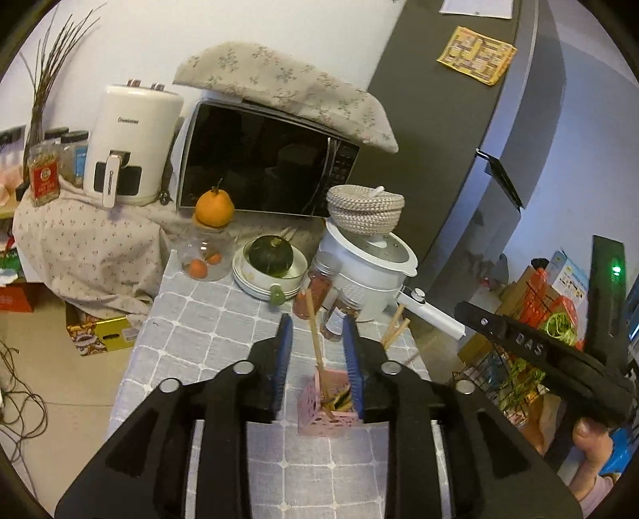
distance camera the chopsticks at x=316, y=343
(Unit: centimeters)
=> 31.4cm.
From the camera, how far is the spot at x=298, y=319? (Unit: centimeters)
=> 52.5cm.
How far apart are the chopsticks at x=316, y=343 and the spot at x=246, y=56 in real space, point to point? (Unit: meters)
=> 0.532m.
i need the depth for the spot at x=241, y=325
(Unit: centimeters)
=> 45.1cm.
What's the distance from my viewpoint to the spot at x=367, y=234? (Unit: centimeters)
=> 51.3cm.
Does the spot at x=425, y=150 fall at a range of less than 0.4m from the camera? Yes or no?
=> No.
